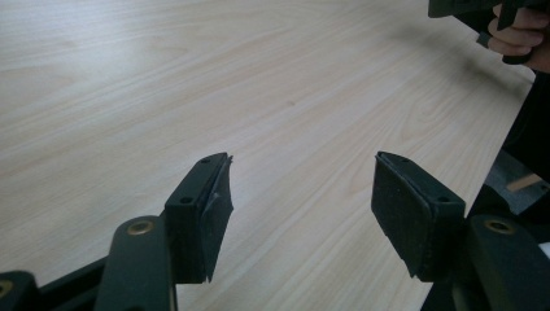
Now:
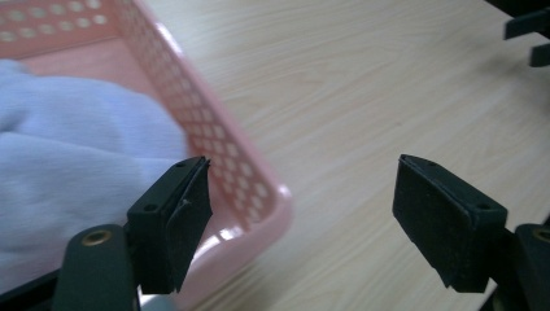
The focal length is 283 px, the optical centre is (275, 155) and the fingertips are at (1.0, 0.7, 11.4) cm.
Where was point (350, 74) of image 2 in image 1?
[231, 41]
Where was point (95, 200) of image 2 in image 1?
out of view
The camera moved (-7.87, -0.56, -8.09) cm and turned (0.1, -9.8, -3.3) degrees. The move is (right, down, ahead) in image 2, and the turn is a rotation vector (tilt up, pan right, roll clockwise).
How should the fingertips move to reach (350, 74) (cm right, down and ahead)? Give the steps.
Same point in image 1: (231, 41)
Lens distortion: small
With the camera's turn undone = (231, 41) rotated by (-0.1, 9.8, 3.3) degrees = (286, 42)
Shift in x = 286 - 350 = -64 px
Pixels from centre = 286 - 275 = 11 px
Depth = (focal length * move right - pixels from centre * move ahead) / shift = (283 * (-7.87) - 11 * (-8.09)) / (-64) = (-2227.21 - (-88.99)) / (-64) = -2138.22 / (-64) = 33.4 cm
Right of the camera ≈ 9.0 cm
Down from the camera ≈ -9.7 cm
Offset = (right, down, depth) - fingertips = (9.0, -9.7, 33.4) - (1.0, 0.7, 11.4) = (8.0, -10.4, 22.0) cm
Would closing now pinch that exact spot? no
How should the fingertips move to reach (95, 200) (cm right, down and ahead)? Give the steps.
Same point in image 1: out of view, so can't triangulate
Depth ≈ 15.6 cm
Right of the camera = (x - centre x) * depth / focal length = (95 - 275) * 15.6 / 283 = -9.9 cm
Down from the camera = (y - centre y) * depth / focal length = (200 - 155) * 15.6 / 283 = 2.5 cm
Offset = (right, down, depth) - fingertips = (-9.9, 2.5, 15.6) - (1.0, 0.7, 11.4) = (-10.9, 1.8, 4.2) cm
Would closing now pinch that exact spot? no
